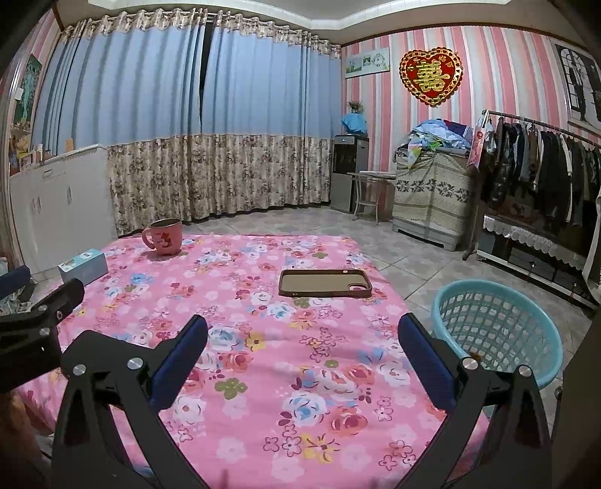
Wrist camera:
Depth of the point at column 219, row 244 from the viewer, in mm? 526 millimetres
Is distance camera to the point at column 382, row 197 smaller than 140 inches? yes
